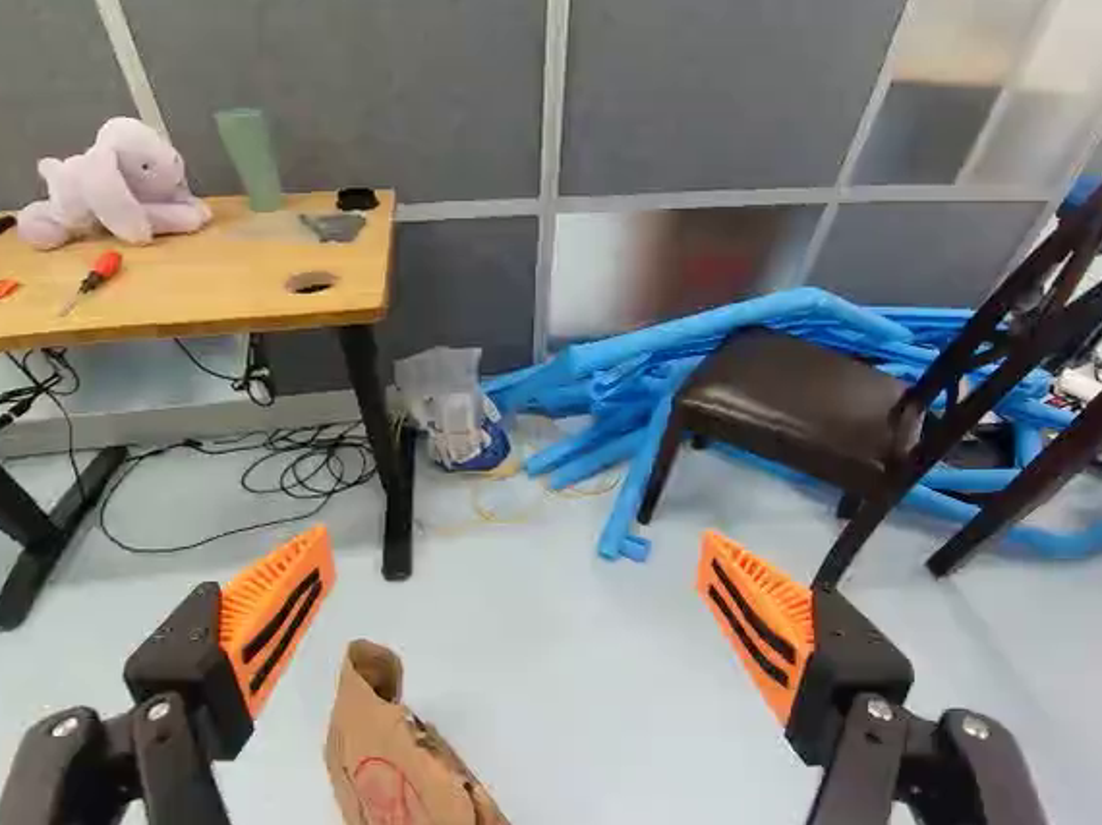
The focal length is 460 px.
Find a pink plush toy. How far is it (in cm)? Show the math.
Pixel: (120, 184)
Edges: (108, 121), (115, 237)
Size in pixels = √((115 - 108)² + (237 - 121)²) = 116 px
True size ≈ 18.4 cm
Distance = focal length × true size / size in pixels = 460 × 18.4 / 116 = 73.0 cm
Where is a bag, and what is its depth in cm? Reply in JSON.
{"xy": [397, 800], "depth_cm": 62.8}
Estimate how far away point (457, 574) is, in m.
1.134
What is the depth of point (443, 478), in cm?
136.3
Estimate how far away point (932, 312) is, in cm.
145.5
